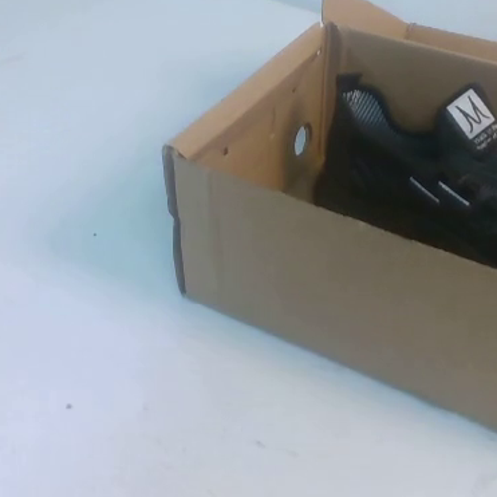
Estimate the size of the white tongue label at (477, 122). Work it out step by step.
Real size ≈ 3.8 cm
Edges: (458, 96), (491, 140)
Apparent size = √((491 - 458)² + (140 - 96)²) = 55 px
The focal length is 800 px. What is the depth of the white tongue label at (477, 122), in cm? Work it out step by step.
Distance = focal length × real size / apparent size = 800 × 3.8 / 55 = 55.3 cm
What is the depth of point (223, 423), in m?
0.480
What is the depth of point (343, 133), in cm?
59.5
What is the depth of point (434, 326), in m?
0.452
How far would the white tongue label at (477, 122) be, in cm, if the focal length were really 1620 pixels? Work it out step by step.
Distance = focal length × real size / apparent size = 1620 × 3.8 / 55 = 111.9 cm
